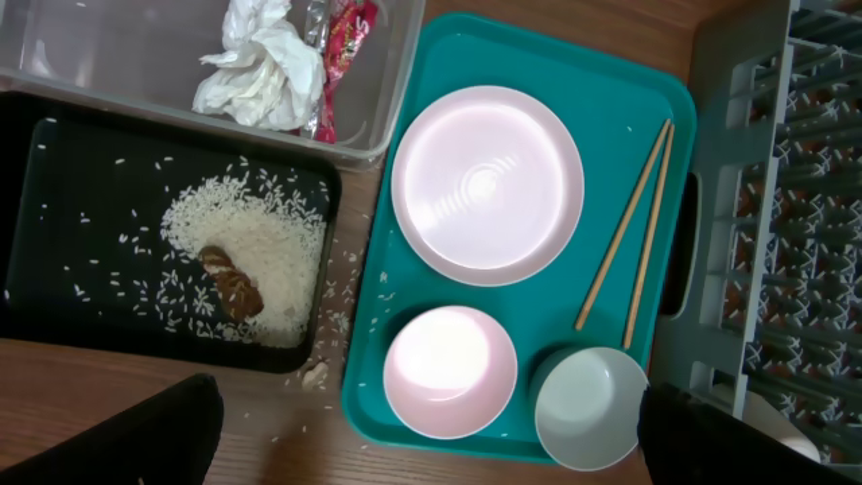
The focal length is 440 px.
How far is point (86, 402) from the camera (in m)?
0.378
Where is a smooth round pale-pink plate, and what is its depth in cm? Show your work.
Location: (486, 170)
Endpoints: (419, 117), (557, 255)
Size in the image = √((557 − 419)² + (255 − 117)²) = 195 px
Real size ≈ 18.6 cm
Depth = focal length × real size ÷ size in the image = 440 × 18.6 ÷ 195 = 42.0 cm
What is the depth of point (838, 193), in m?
0.475
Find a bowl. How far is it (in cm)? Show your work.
Location: (450, 368)
Endpoints: (384, 372), (516, 372)
Size in the image = 516 − 384 = 132 px
Real size ≈ 11.9 cm
Depth = focal length × real size ÷ size in the image = 440 × 11.9 ÷ 132 = 39.7 cm
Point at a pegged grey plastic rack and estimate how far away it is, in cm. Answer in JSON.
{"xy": [722, 334], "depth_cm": 39.5}
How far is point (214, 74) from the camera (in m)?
0.351
